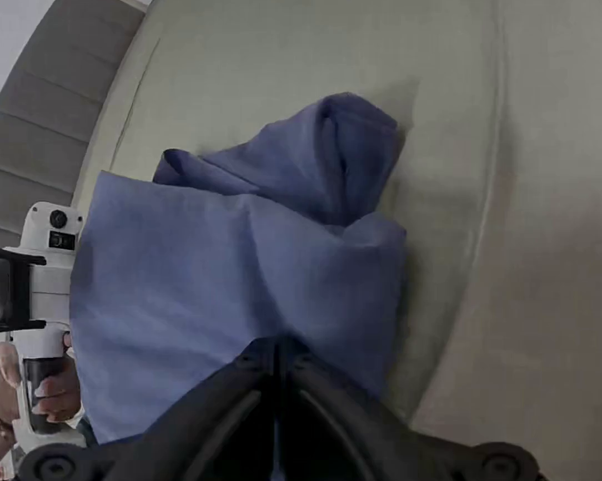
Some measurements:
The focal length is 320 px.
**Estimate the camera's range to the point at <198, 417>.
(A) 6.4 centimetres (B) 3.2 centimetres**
A

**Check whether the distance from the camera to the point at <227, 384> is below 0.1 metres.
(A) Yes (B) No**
A

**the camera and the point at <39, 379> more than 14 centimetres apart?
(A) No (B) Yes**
B

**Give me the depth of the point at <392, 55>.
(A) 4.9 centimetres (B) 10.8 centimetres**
B

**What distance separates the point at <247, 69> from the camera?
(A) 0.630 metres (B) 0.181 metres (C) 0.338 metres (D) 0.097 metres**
B

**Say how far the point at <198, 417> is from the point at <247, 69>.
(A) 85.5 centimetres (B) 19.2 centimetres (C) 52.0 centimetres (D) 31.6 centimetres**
B

